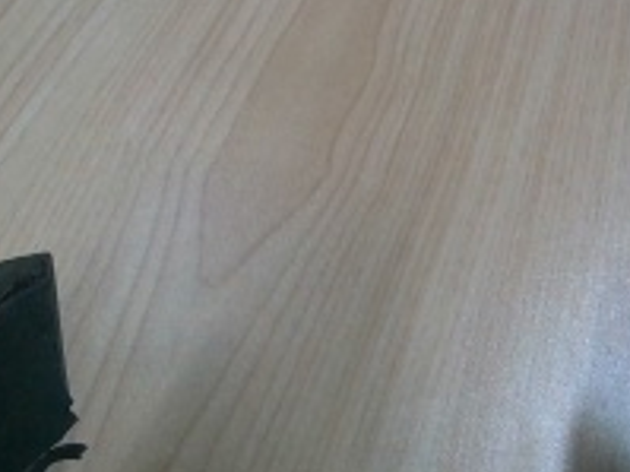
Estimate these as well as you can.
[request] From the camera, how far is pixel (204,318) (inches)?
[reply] Maybe 4.7 in.
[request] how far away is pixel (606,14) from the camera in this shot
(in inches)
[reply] It's 6.3 in away.
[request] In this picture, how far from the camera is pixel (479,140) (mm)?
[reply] Estimated at 141 mm.
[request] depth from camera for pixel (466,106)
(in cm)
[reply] Around 14.6 cm.
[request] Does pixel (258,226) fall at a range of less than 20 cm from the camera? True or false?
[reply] true
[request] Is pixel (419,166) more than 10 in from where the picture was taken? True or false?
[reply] false
